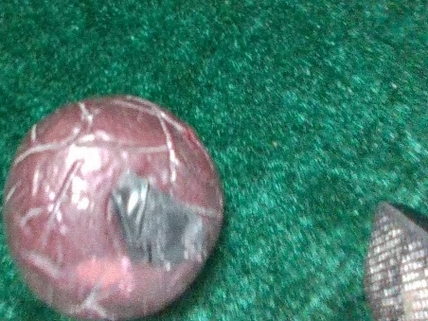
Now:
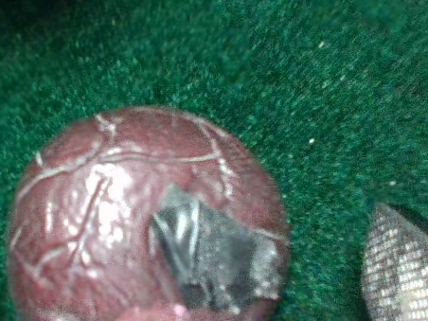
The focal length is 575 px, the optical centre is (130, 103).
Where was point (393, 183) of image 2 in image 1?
out of view
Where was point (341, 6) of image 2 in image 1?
out of view
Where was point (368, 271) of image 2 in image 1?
moved
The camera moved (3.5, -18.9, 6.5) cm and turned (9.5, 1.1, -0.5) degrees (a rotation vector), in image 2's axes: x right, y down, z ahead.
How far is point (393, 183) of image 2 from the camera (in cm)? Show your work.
Same point in image 1: out of view, so can't triangulate
Depth ≈ 16.2 cm
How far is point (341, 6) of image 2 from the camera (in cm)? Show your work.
Same point in image 1: out of view, so can't triangulate
Depth ≈ 16.6 cm
